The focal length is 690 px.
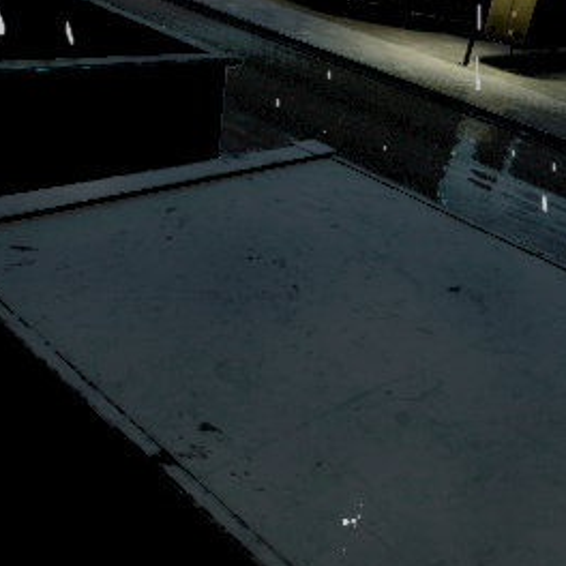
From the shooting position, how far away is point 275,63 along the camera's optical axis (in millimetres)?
25848

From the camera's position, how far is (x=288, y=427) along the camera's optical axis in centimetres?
209

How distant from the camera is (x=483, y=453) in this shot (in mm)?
2098

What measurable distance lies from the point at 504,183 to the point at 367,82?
30.2 ft

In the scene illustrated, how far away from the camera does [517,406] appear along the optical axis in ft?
7.66

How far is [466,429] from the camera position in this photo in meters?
2.19

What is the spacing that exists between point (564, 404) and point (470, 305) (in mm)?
670

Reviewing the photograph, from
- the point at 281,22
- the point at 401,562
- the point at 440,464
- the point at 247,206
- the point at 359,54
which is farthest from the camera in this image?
the point at 281,22

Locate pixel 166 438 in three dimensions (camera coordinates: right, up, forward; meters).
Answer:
(-0.33, -0.46, 1.99)

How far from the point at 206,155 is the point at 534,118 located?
68.5ft

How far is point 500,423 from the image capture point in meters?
2.24

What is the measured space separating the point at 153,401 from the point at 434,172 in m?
16.7

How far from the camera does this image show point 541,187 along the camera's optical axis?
59.5 ft

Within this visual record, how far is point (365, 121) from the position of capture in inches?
830

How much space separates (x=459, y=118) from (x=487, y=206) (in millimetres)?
7694

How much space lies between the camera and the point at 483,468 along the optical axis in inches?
80.2

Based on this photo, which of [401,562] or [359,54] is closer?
[401,562]

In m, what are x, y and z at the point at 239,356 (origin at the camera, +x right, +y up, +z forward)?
(-0.14, -0.26, 2.38)

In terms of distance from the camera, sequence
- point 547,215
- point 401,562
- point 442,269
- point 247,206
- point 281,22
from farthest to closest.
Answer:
point 281,22 > point 547,215 > point 247,206 > point 442,269 > point 401,562

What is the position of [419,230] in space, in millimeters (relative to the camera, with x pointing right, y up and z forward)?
(719, 263, 3549)

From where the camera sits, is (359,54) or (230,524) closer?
(230,524)

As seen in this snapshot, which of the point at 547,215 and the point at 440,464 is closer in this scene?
the point at 440,464

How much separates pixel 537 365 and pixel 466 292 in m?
0.55
